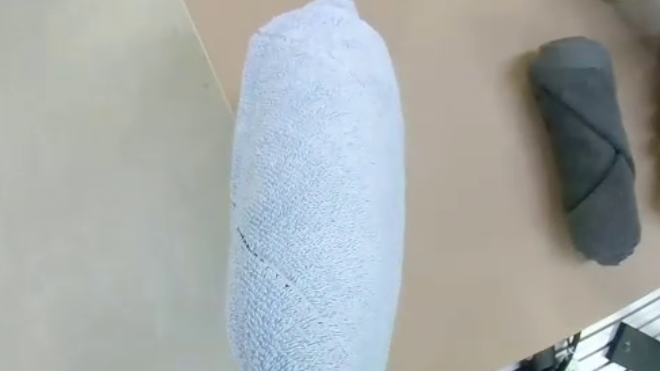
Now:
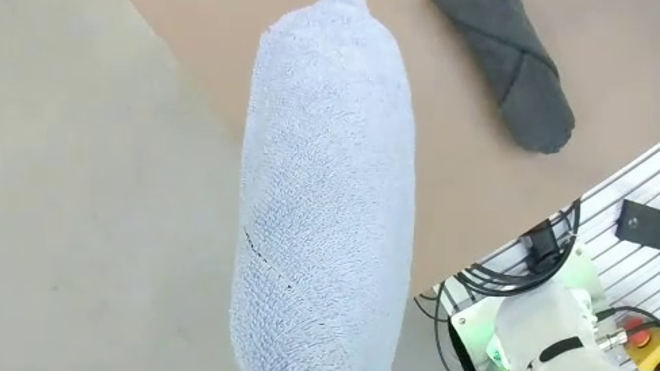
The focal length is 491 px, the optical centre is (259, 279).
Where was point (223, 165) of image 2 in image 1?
[165, 207]
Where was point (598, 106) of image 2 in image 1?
[646, 224]
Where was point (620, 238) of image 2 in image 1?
[609, 360]
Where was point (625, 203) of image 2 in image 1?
[621, 326]
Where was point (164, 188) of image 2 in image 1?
[94, 217]
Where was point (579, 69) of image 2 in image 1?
[638, 183]
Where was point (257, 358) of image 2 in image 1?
moved
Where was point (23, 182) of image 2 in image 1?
out of view
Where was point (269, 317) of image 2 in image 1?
moved
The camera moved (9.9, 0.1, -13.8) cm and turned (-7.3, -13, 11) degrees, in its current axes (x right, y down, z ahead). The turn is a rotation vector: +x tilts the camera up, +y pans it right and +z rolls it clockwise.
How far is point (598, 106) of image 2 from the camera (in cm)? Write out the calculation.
Match in image 1: (646, 224)
Lens distortion: too large to triangulate
Depth ~ 43.3 cm
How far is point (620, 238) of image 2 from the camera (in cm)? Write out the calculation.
Match in image 1: (609, 360)
Lens distortion: too large to triangulate
Depth ~ 59.4 cm
